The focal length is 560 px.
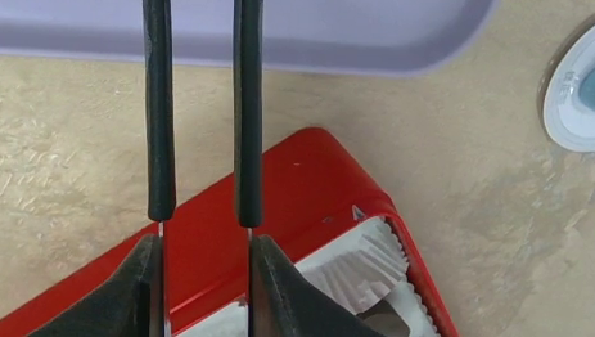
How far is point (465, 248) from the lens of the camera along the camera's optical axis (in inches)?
12.37

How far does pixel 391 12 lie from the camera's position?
22.7 cm

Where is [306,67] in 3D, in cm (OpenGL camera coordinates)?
(0.2, 3.8, -21.8)

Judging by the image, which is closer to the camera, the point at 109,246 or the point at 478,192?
the point at 109,246

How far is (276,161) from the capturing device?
0.232 metres

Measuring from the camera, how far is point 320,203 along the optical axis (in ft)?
0.663

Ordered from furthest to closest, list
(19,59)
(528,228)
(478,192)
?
(528,228) → (478,192) → (19,59)

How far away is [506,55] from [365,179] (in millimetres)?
100

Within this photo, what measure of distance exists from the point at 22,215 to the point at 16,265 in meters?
0.026

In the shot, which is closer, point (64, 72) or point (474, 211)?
point (64, 72)

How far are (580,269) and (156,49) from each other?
0.316m

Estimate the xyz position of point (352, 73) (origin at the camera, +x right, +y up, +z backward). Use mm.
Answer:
(20, 37, -224)

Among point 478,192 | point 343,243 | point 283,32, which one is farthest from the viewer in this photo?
point 478,192

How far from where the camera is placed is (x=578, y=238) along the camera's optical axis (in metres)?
0.341

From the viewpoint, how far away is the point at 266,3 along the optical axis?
0.681ft

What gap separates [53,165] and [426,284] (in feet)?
0.507

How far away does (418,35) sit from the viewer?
0.236 meters

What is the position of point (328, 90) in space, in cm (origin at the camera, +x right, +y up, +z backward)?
(1.2, 3.2, -23.8)

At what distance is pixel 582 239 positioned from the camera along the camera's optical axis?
1.124ft

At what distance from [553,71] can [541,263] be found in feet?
0.399

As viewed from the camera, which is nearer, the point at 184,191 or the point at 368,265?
the point at 184,191

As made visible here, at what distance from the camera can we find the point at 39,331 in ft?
0.257

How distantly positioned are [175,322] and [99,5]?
0.113 meters
